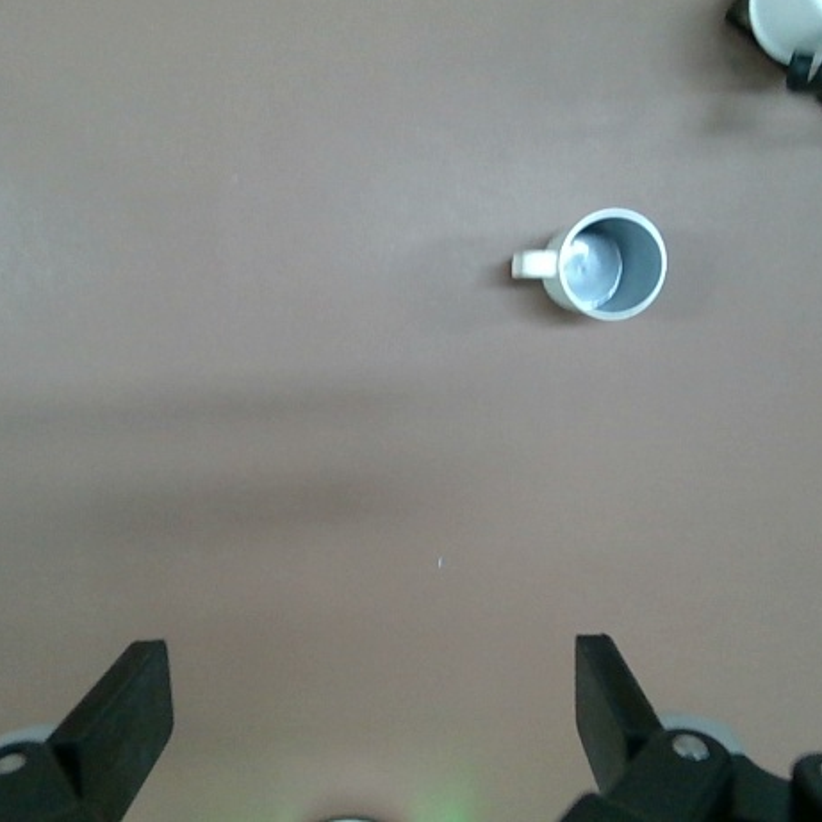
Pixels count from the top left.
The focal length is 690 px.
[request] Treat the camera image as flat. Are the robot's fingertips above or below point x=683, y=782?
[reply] Above.
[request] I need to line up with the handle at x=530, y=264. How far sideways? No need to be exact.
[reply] Right by 4 in.
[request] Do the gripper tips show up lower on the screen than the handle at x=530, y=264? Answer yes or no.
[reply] Yes.
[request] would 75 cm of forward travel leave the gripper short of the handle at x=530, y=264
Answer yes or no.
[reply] No.
